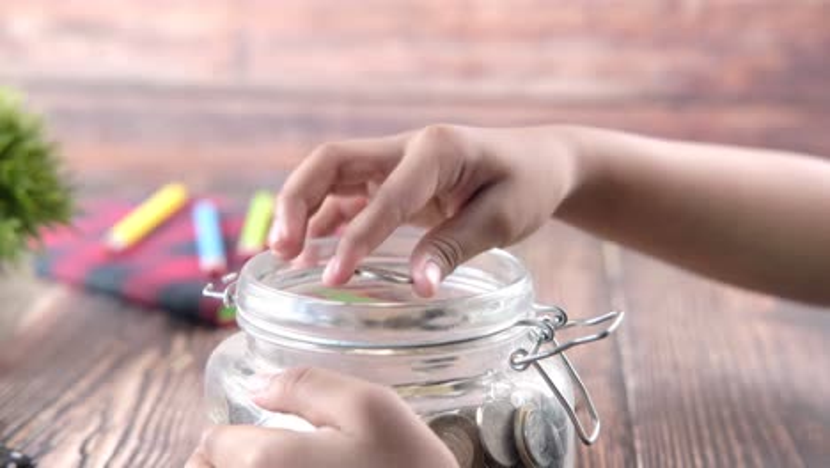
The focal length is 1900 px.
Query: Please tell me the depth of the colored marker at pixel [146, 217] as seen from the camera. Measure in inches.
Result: 45.2 inches
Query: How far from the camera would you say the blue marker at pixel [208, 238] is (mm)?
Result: 1107 millimeters
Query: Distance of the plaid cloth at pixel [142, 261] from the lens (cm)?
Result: 108.6 centimeters
